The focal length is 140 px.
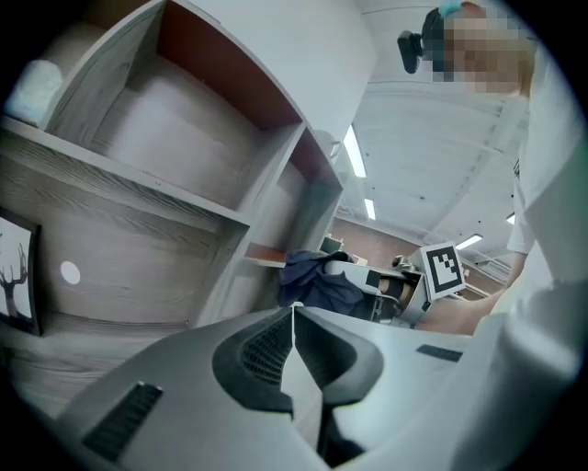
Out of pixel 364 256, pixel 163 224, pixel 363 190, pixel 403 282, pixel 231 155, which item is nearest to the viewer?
pixel 403 282

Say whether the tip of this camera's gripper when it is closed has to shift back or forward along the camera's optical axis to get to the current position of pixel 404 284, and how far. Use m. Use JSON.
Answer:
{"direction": "forward", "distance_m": 0.028}

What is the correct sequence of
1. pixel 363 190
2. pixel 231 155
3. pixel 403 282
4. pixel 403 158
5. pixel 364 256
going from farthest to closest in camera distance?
pixel 364 256 > pixel 363 190 > pixel 403 158 > pixel 231 155 > pixel 403 282

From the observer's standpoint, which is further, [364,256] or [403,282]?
[364,256]

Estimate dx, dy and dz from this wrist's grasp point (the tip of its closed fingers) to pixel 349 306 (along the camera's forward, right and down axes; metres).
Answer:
(0.058, 0.069, 0.041)

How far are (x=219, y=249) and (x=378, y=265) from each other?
4.827 meters

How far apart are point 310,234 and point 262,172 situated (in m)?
0.267

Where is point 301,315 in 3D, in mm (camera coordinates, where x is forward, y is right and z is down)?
(96, 7, 59)

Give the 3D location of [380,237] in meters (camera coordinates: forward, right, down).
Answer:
(4.103, 2.904, 0.031)

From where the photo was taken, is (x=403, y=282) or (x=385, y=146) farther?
(x=385, y=146)

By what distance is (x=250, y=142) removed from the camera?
0.942 ft

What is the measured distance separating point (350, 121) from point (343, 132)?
117 millimetres

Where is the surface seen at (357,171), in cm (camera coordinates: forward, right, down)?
(202.7, 107.4, -106.9)

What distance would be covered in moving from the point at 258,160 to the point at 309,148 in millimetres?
125

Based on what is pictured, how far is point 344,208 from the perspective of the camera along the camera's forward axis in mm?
4331

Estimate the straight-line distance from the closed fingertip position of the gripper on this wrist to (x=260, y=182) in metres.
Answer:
0.209

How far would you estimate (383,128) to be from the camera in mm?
1419

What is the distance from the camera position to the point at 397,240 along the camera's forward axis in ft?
12.535

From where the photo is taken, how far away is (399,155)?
5.545 feet

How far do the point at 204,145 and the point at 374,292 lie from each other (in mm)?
386

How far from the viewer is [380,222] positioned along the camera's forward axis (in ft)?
13.340

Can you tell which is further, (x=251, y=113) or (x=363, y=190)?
(x=363, y=190)

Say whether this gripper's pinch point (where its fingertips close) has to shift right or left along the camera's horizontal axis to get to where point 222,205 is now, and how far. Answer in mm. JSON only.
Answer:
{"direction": "left", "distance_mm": 166}

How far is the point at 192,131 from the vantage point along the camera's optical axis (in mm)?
194

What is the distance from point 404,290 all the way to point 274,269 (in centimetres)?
42.9

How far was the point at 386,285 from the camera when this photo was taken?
14.9 centimetres

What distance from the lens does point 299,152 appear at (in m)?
0.325
